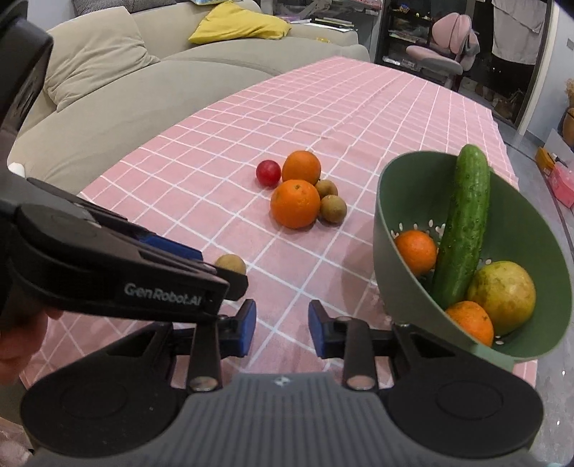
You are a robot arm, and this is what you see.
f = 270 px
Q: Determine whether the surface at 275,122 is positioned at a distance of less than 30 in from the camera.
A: Yes
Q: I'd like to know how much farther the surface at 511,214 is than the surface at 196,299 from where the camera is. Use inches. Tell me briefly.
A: By about 4.0 in.
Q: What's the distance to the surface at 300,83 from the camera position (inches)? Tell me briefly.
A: Approximately 21.4 in.
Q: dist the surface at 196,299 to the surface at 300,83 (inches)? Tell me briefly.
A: Straight line: 23.5 in.
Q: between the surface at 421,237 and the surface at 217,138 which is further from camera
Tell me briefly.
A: That would be the surface at 217,138.
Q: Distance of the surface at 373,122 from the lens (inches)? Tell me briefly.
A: 16.3 in or so.
